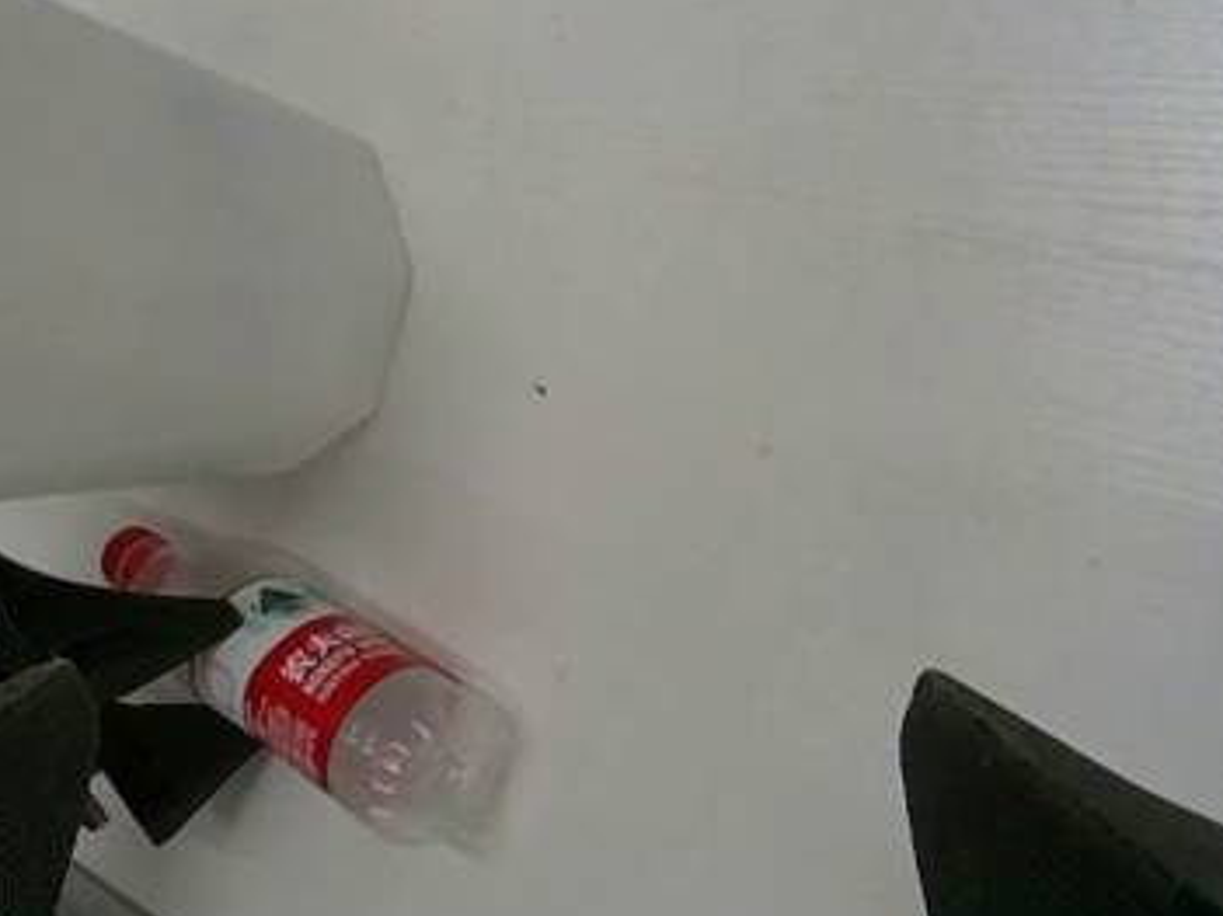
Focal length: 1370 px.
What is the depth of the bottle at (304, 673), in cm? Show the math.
Actual size: about 6.1 cm
Edges: (262, 740), (344, 611)
Size in pixels = sqrt((344 - 262)^2 + (740 - 611)^2) = 153 px
Distance = focal length * actual size / size in pixels = 1370 * 6.1 / 153 = 54.6 cm
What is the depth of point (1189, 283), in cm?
37.9
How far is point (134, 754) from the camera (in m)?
0.609
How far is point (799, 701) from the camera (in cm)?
46.1
